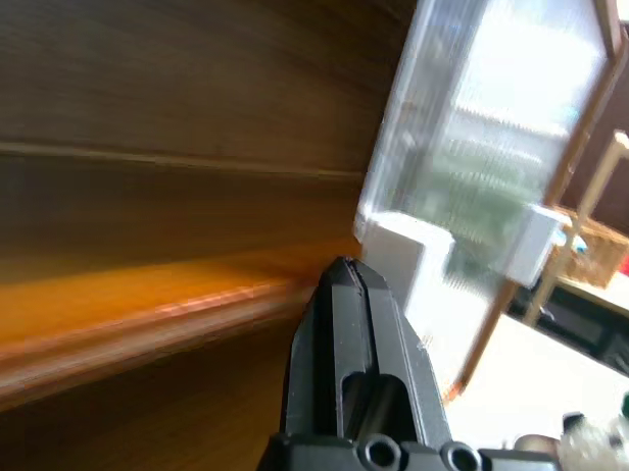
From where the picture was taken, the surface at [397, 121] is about 10 cm away.
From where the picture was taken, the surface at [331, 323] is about 8 cm away.
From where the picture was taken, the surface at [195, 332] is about 10 cm away.
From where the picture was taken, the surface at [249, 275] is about 12 cm away.
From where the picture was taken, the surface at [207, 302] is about 10 cm away.
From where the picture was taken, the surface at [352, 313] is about 8 cm away.
